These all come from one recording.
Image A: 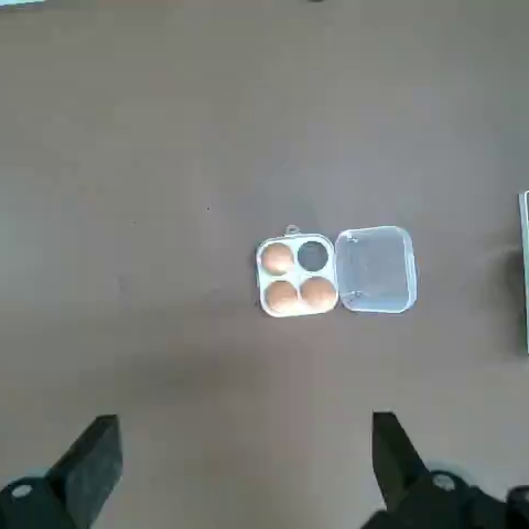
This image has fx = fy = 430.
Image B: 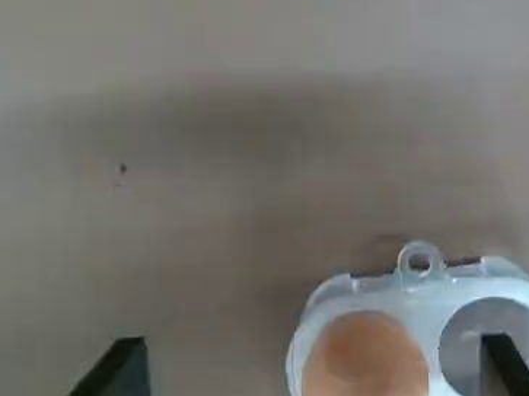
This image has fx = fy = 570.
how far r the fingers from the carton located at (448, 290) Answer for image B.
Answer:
6.3 centimetres
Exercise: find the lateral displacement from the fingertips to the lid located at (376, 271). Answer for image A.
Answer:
right 14.0 centimetres
